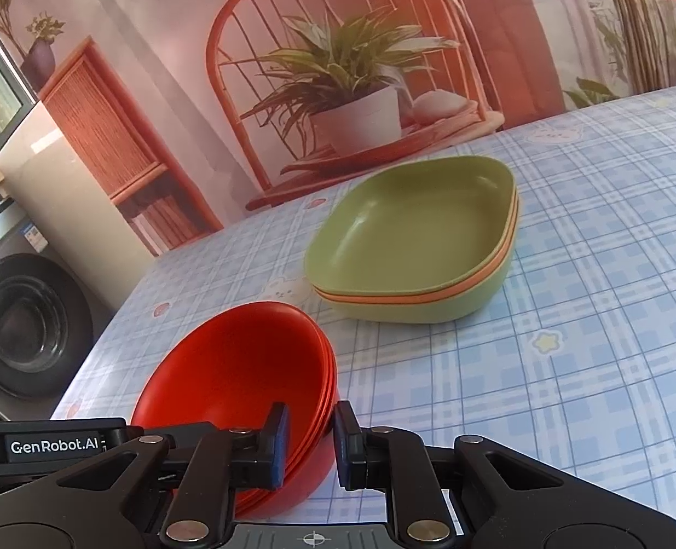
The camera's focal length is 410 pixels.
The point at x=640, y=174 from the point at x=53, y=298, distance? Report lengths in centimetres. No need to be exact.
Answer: 150 cm
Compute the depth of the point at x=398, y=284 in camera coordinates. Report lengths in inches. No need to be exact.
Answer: 11 in
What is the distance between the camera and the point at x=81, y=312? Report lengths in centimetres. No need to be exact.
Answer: 122 cm
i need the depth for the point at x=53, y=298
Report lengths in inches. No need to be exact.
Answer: 45 in
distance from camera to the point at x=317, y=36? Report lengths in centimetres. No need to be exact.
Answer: 53 cm
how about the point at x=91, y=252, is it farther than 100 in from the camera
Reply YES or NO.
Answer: NO
